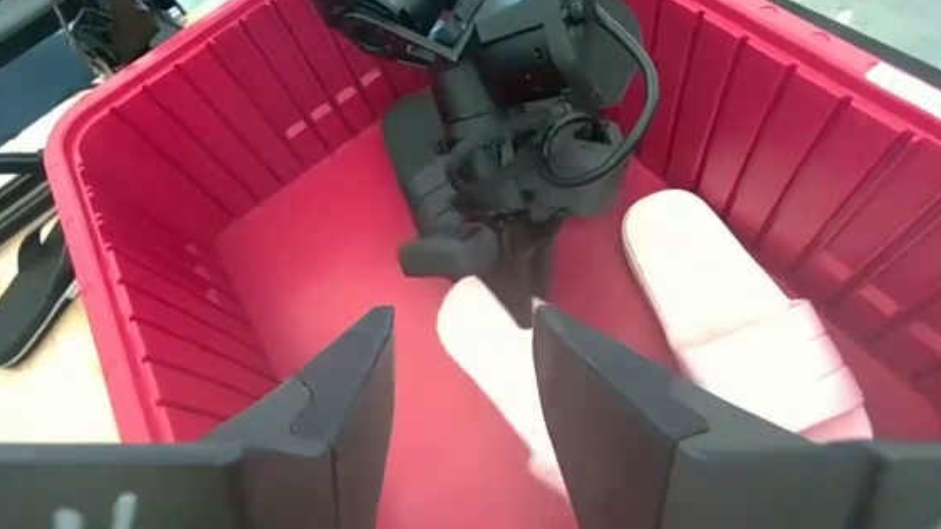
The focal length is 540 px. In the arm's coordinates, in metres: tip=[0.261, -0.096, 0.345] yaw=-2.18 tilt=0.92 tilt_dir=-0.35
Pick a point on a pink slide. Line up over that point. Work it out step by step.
Pink slide: at (698, 274)
Where the gripper would land: (582, 481)
Gap right in the picture ≈ 0.104 m
Gap up in the picture ≈ 0.134 m
Picture right, in the arm's axes = (cos(yaw), sin(yaw)) = (cos(-2.18), sin(-2.18)) = (-0.572, -0.820)
Picture up, in the arm's axes = (-sin(yaw), cos(yaw)) = (0.820, -0.572)
Move = gap right × picture right + gap up × picture up = 0.104 × (-0.572, -0.820) + 0.134 × (0.820, -0.572) = (0.050, -0.162) m
Goal = tip + move = (0.261, -0.096) + (0.050, -0.162) = (0.311, -0.258) m
Length of the move = √(0.050² + (-0.162)²) = 0.170 m
Lined up already (within 0.02 m)? 0.170 ≥ 0.02, so no
